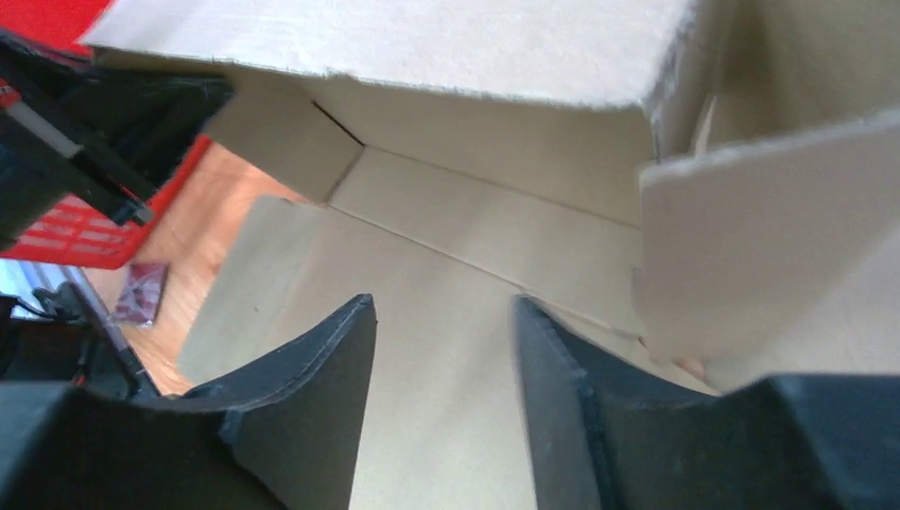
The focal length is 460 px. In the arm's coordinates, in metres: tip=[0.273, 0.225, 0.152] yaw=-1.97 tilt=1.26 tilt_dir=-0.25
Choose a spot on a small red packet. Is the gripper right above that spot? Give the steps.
Small red packet: at (144, 281)
Spot straight below the gripper: (536, 355)
Offset right in the image ≈ -0.392 m
Offset up in the image ≈ 0.095 m
Image right, in the arm's axes = (cos(yaw), sin(yaw)) = (cos(-1.97), sin(-1.97)) = (-0.389, -0.921)
Image up, in the arm's axes = (-sin(yaw), cos(yaw)) = (0.921, -0.389)
Move = offset right × image right + offset up × image up = -0.392 × (-0.389, -0.921) + 0.095 × (0.921, -0.389) = (0.240, 0.324) m
Target = tip + move = (0.273, 0.225) + (0.240, 0.324) = (0.513, 0.549) m
Distance to move = √(0.240² + 0.324²) = 0.403 m
Lined up (within 0.02 m)? 0.403 ≥ 0.02, so no
